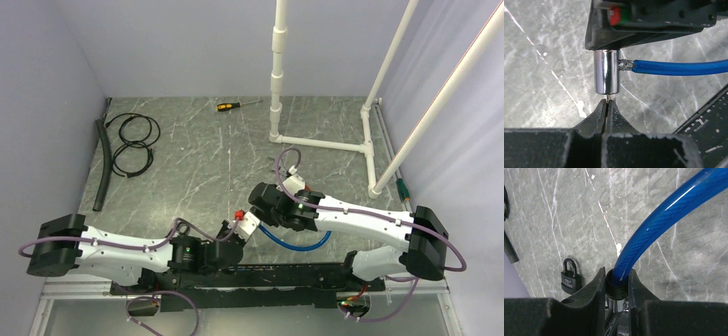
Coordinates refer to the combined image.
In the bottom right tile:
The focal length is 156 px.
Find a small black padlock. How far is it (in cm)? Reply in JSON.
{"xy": [568, 276], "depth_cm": 36.4}
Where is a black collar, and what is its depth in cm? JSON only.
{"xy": [617, 290], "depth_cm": 9.1}
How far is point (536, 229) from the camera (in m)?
0.41
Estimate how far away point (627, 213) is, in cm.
24.9
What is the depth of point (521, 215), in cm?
42.0
